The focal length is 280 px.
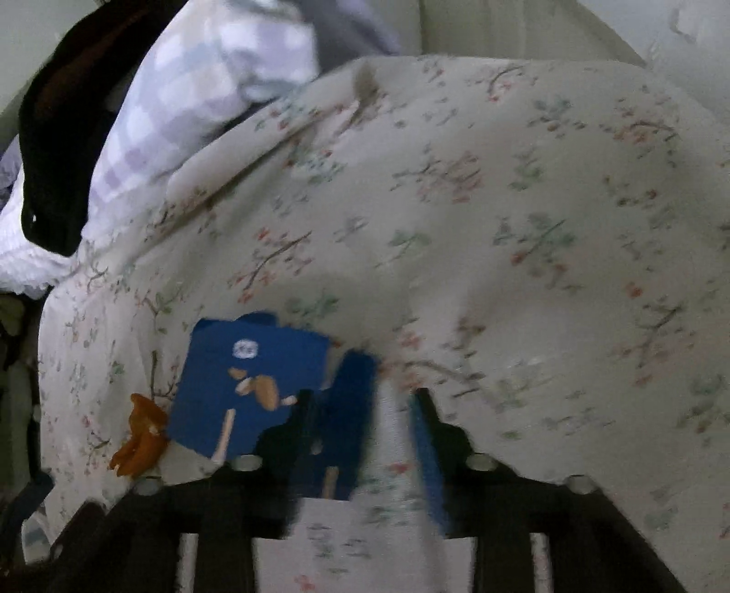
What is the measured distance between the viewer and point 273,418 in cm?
10.7

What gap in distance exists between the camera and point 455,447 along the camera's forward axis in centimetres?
7.9

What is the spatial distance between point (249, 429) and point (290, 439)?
35 millimetres

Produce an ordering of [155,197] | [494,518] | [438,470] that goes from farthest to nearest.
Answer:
1. [155,197]
2. [438,470]
3. [494,518]

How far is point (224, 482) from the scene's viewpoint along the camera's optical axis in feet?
0.206

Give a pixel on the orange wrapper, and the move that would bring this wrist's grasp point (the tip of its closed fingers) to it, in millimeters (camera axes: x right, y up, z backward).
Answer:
(138,435), offset (-131, -41, 2)

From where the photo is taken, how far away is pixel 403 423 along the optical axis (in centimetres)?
11.2

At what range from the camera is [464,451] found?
0.254 ft

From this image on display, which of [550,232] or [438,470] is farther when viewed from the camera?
[550,232]

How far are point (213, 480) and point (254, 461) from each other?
13 millimetres

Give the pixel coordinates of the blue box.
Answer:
(246,388)

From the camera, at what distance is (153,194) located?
16.4cm

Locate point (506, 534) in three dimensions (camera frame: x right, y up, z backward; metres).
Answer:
(0.031, -0.051, -0.046)

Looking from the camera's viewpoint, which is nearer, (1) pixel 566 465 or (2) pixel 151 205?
(1) pixel 566 465

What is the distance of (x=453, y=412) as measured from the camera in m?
0.110

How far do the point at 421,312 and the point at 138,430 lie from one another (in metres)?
0.169

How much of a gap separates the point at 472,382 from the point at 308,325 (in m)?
0.075

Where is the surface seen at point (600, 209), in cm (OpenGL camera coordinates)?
(12.0, 4.6, -11.4)

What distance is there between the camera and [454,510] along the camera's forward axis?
61 mm
